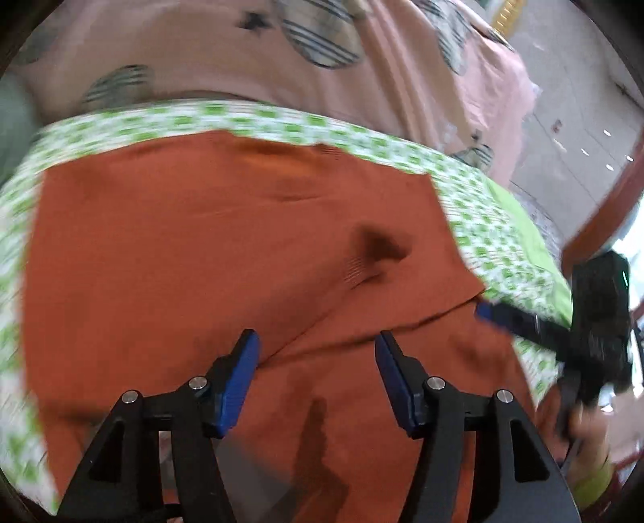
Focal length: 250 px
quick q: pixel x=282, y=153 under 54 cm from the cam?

Yes.

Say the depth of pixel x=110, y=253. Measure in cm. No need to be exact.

Somewhere near 13 cm.

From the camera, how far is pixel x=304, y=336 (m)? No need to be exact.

That's 0.16 m.

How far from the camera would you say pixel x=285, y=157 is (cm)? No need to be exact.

That's 29 cm.

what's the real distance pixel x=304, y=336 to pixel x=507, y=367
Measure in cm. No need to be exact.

I get 25 cm.

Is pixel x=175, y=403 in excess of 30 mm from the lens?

Yes.

